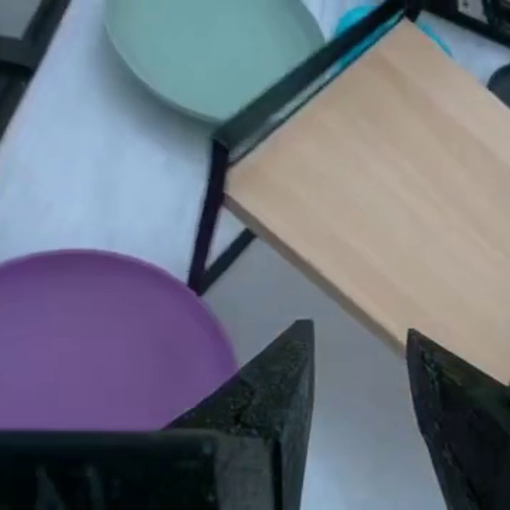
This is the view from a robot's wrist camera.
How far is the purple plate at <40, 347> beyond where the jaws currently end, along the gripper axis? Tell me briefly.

5.7 in in the pointing direction.

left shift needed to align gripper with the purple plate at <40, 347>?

yes

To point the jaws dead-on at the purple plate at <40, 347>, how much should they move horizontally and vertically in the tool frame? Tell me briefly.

Go 7.0 in left and 3.7 in down.

